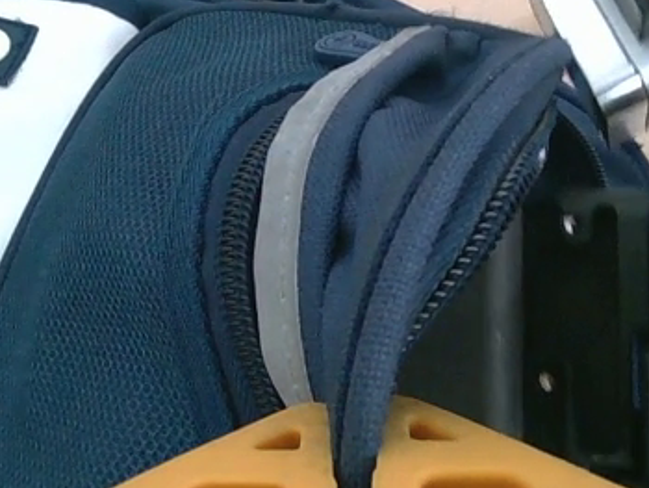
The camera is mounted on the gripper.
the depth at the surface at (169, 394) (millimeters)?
126 millimeters
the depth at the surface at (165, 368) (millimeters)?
127 millimeters
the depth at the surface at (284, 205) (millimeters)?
112 millimeters
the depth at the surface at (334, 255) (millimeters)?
103 millimeters
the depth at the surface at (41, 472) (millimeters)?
131 millimeters
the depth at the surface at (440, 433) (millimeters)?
83 millimeters
